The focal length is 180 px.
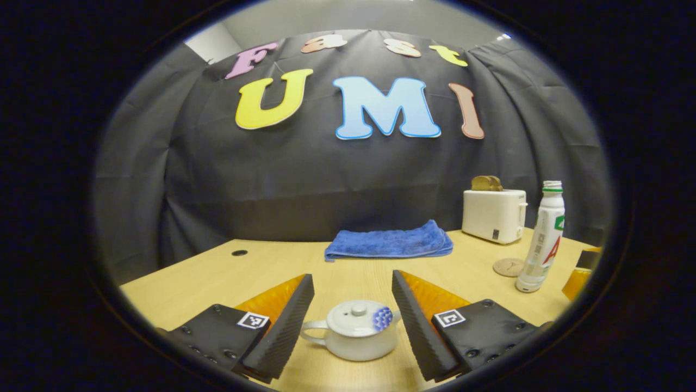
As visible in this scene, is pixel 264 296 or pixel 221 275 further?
pixel 221 275

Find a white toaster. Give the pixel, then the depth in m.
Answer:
[493,214], 0.371 m

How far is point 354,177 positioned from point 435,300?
489mm

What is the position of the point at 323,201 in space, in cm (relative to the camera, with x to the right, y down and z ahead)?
(-8.3, 0.2, 56.0)

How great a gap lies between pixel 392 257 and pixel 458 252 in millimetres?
189

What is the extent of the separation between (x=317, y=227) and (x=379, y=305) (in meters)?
0.47

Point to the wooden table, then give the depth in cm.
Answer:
(217,277), 29.9 cm

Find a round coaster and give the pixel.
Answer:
(508,267)

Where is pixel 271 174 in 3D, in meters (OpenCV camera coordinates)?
(-0.266, -0.102, 0.547)

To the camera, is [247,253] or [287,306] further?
[247,253]

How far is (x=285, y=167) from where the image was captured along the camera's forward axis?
21.45 inches

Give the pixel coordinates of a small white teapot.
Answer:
[353,332]

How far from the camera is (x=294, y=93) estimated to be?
520mm

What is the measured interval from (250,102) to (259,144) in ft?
0.80

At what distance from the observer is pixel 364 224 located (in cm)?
58.0

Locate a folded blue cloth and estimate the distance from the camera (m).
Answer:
(389, 245), 0.451 m

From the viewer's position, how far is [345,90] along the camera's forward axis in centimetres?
51.9

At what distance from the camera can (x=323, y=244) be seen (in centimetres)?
57.8

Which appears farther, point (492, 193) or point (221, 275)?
point (492, 193)

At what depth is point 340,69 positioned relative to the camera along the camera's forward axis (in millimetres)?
514

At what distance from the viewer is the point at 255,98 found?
51.8cm

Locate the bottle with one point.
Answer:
[540,239]

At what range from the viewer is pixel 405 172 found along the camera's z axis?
1.776 ft
